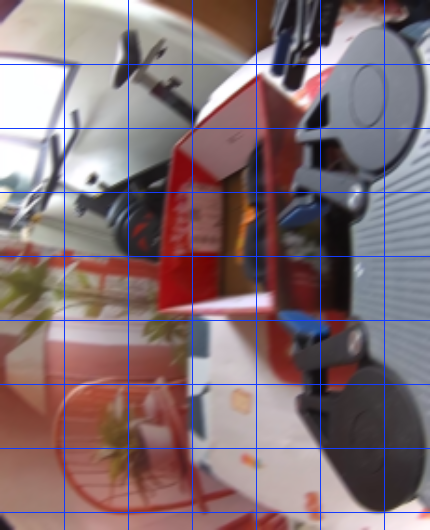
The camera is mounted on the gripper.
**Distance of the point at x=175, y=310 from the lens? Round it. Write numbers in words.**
thirteen inches

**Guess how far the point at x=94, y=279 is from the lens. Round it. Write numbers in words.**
thirty-two inches

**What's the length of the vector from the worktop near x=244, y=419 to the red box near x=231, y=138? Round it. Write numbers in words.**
nineteen inches

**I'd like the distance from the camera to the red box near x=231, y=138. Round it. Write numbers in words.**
fifteen inches

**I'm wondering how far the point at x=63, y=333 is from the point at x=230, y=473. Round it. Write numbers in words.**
twenty-four inches

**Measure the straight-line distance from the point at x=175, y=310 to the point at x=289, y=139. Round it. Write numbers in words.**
eleven inches

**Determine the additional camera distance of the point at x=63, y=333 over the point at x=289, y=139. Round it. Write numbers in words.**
fourteen inches

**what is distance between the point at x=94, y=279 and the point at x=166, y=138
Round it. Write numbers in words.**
thirty-two inches

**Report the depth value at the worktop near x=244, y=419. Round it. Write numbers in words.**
fourteen inches

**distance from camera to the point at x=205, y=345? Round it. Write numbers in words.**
nineteen inches

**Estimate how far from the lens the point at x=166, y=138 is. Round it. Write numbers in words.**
forty-five inches

